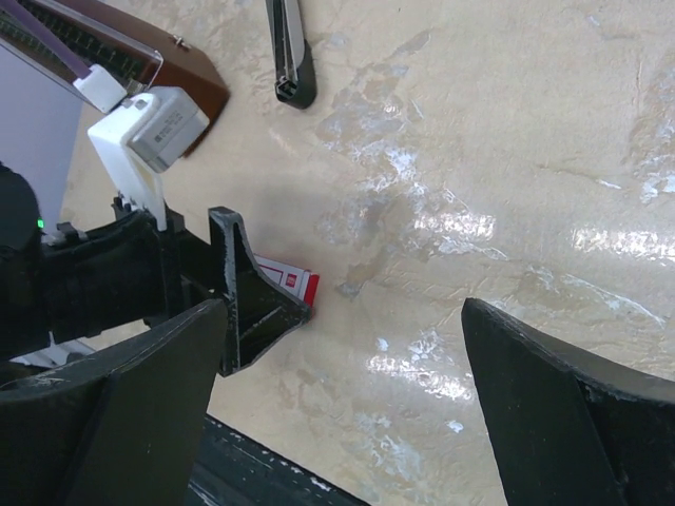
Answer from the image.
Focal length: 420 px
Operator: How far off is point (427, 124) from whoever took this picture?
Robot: About 11.5 in.
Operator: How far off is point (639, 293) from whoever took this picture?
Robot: About 8.3 in.
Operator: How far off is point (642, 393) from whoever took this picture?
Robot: About 2.5 in.
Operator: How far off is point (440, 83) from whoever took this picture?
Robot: About 11.4 in.
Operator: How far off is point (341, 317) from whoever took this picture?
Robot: About 12.3 in.
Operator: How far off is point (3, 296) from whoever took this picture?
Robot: About 6.3 in.
